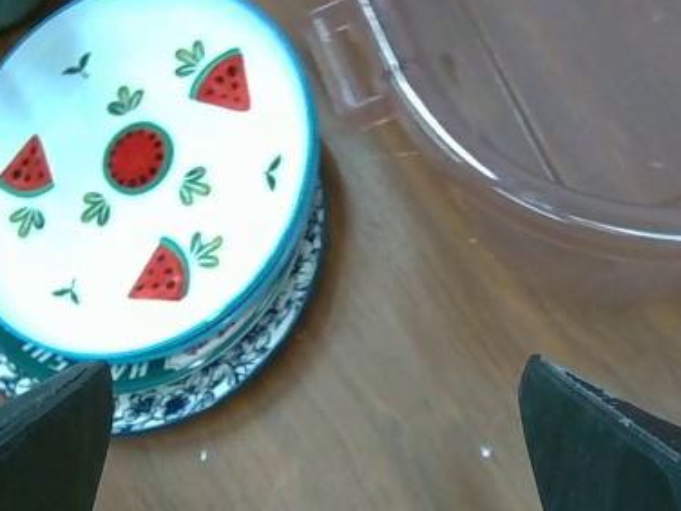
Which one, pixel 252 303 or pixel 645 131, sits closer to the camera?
pixel 252 303

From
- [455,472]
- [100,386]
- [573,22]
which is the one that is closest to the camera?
[100,386]

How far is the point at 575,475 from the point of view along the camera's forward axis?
11.7 centimetres

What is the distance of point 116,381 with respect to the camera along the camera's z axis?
342 mm

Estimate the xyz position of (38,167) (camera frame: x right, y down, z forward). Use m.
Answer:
(-0.166, -0.048, 0.388)

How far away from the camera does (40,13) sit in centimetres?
48.0

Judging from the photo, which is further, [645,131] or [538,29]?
[538,29]

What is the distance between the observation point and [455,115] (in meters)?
0.214

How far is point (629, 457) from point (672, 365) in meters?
0.257

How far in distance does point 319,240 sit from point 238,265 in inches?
1.74

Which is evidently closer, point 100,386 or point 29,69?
point 100,386

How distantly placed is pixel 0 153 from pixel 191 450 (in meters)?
0.194

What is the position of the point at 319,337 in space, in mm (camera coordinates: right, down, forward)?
(-11, 42, 365)

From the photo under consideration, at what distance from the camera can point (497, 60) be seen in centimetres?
39.7

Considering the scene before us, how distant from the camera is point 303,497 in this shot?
34.0cm

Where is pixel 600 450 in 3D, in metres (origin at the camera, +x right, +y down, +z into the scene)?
(0.039, 0.030, 0.108)

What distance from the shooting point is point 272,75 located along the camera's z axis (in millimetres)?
361

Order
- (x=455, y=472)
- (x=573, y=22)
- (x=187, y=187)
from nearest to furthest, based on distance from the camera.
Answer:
(x=455, y=472), (x=187, y=187), (x=573, y=22)

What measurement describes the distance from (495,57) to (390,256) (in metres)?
0.127

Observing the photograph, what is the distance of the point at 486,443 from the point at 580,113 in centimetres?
17.7

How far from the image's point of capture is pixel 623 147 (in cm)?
36.5

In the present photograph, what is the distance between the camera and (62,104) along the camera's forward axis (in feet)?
1.297

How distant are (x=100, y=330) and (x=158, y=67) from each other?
0.474 ft
